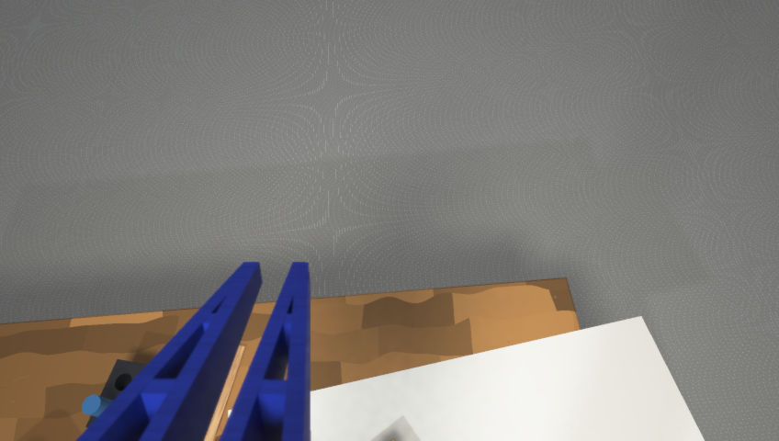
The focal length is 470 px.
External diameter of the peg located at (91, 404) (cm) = 1.6
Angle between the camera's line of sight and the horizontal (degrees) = 59
